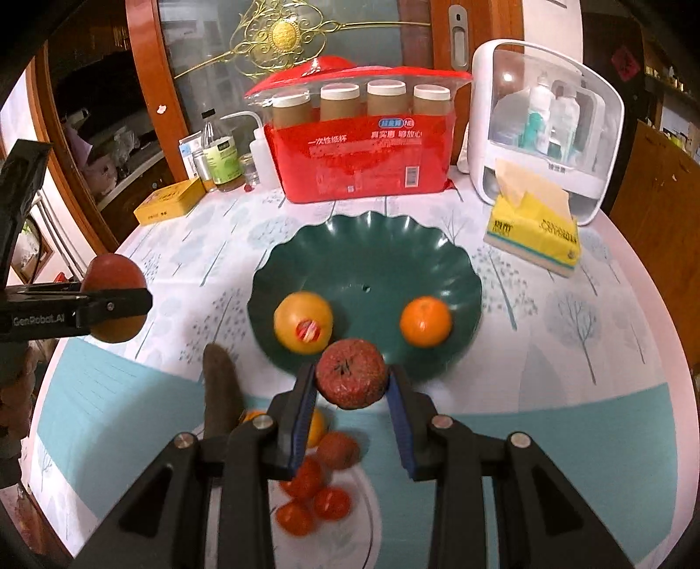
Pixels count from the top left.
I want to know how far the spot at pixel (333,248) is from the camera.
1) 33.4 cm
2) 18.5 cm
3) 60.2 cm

1

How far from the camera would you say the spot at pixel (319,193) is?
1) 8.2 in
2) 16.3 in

2

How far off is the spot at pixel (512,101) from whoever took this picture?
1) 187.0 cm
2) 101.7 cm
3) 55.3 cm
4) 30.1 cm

4

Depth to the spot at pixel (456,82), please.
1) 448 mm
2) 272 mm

2

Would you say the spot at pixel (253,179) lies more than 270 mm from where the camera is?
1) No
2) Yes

2

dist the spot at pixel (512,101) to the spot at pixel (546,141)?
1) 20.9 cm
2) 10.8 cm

2

